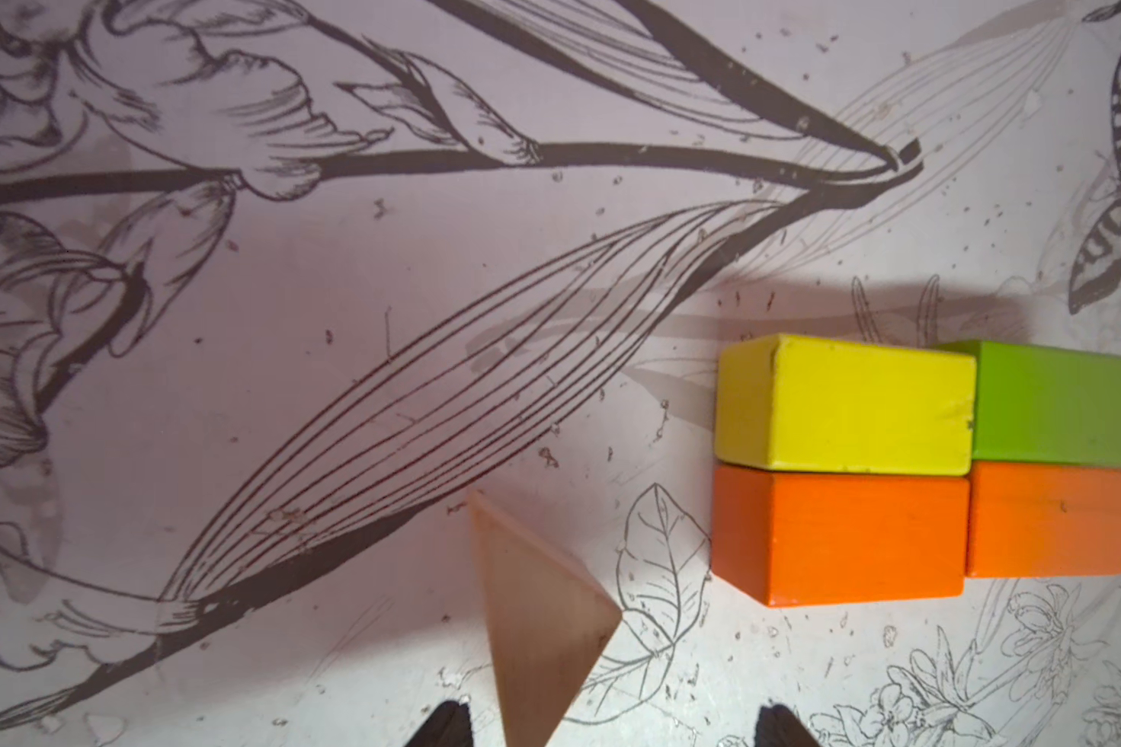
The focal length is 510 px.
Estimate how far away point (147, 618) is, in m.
0.113
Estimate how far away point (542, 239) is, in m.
0.132
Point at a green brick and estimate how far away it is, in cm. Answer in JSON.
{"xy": [1055, 400], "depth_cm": 14.2}
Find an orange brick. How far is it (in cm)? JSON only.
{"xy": [817, 539], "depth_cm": 12.3}
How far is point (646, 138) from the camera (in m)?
0.139
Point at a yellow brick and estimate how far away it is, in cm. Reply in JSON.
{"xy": [821, 406], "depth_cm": 12.2}
